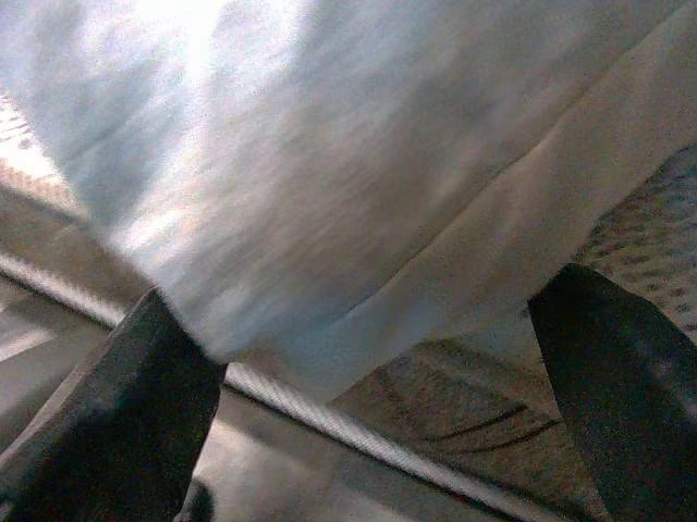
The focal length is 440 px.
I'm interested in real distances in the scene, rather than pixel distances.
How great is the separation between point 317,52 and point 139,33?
0.03m

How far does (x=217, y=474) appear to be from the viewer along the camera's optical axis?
1.886 feet

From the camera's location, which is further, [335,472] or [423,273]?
[335,472]

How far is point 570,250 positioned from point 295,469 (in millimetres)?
562

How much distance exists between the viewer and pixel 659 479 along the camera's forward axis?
0.198 feet

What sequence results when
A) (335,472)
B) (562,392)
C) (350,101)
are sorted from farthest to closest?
(335,472), (562,392), (350,101)

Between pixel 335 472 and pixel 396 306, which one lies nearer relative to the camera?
pixel 396 306

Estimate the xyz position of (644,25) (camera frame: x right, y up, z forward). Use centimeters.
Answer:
(4.1, 3.2, 6.2)

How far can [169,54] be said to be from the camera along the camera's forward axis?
0.06m

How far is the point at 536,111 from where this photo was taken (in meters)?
0.06

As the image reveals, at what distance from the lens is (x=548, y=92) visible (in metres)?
0.06

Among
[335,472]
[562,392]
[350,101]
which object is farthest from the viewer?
[335,472]

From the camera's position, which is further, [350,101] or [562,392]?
[562,392]

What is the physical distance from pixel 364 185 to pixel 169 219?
28 millimetres

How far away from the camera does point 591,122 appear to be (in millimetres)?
66

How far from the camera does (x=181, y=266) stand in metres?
0.06

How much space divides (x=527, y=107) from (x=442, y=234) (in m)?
0.02

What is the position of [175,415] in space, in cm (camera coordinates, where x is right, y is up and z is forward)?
(-2.6, -2.4, 6.8)

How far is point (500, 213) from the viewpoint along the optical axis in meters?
0.07

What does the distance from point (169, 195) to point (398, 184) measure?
3.3 cm

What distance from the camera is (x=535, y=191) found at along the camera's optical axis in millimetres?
67

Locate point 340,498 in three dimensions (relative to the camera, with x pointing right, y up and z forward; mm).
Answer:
(-8, -294, 544)
